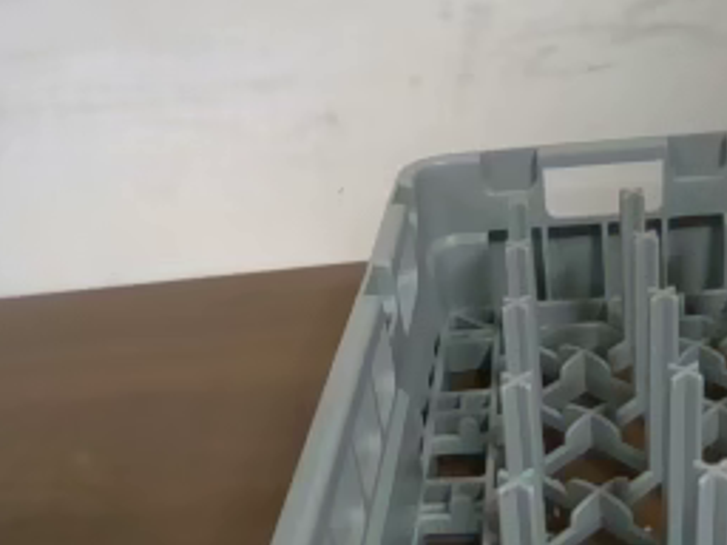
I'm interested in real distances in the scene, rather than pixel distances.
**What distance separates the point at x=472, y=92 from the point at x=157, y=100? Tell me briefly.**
Approximately 0.198 m.

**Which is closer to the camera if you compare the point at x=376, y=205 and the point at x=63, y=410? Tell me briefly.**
Closer: the point at x=63, y=410

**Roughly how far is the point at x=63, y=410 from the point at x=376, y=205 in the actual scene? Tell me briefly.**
approx 0.234 m

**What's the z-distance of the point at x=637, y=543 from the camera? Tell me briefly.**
Close to 0.319 m.

